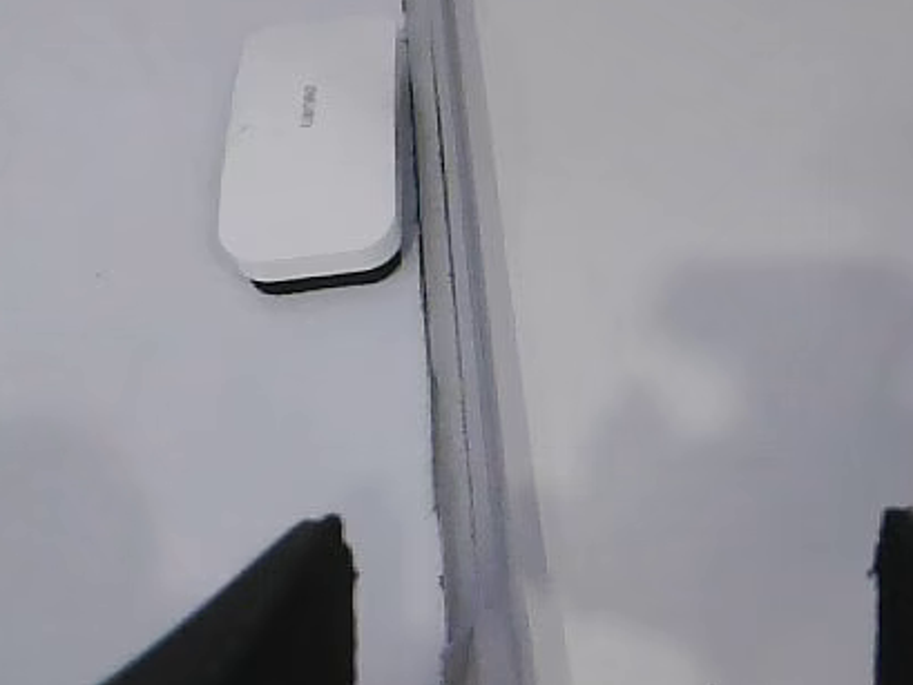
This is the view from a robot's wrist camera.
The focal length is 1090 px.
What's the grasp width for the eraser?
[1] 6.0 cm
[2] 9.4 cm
[1] 6.0 cm
